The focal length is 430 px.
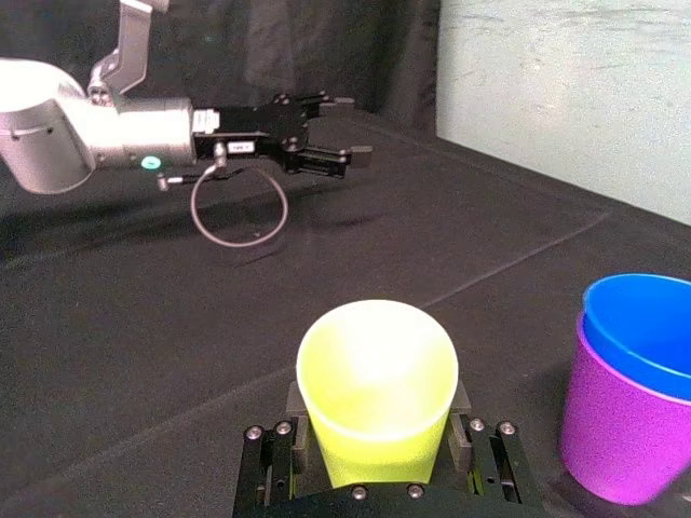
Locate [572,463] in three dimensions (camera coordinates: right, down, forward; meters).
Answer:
(0.108, 0.096, 0.205)

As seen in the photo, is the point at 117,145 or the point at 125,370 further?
the point at 117,145

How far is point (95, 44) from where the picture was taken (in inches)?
24.68

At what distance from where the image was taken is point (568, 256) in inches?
14.69

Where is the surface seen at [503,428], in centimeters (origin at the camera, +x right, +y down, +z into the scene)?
(5.6, 6.0, 15.4)

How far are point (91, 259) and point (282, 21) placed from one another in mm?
544

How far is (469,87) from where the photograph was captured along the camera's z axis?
36.97 inches

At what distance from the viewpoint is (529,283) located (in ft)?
1.129

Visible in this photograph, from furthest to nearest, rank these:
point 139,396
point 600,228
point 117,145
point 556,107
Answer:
point 556,107 → point 600,228 → point 117,145 → point 139,396

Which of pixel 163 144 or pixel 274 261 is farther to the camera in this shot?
pixel 274 261

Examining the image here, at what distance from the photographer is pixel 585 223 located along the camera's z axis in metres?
0.419

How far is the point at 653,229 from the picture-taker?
1.326 ft

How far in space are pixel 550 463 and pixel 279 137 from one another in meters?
0.298

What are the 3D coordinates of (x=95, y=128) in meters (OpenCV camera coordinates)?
(-0.197, -0.106, 0.326)

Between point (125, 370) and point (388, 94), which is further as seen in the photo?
point (388, 94)

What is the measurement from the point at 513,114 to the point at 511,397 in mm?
759

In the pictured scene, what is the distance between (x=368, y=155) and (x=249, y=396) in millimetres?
217

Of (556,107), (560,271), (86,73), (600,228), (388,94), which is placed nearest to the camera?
(560,271)

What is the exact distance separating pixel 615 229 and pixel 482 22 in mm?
646

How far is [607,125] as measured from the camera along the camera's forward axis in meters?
0.701

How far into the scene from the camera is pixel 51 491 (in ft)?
0.703

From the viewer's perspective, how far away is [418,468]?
0.517ft

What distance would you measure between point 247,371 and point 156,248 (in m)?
0.205
